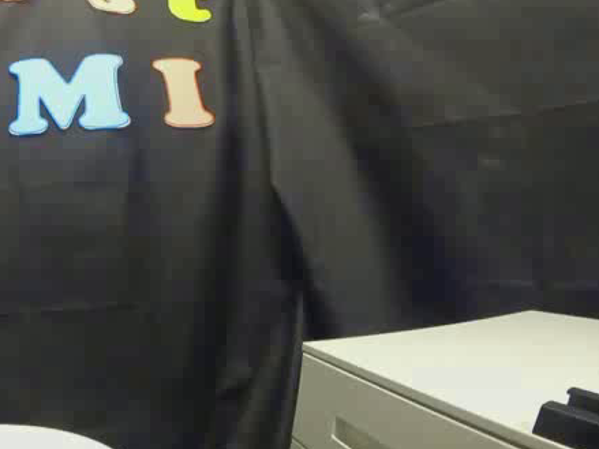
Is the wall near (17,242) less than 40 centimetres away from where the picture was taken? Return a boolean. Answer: False
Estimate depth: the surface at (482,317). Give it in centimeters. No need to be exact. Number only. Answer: 89
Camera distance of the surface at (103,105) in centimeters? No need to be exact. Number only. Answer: 111
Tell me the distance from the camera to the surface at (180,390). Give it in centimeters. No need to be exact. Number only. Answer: 114
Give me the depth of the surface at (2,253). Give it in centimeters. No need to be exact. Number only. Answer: 89
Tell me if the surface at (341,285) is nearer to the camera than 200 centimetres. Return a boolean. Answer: True
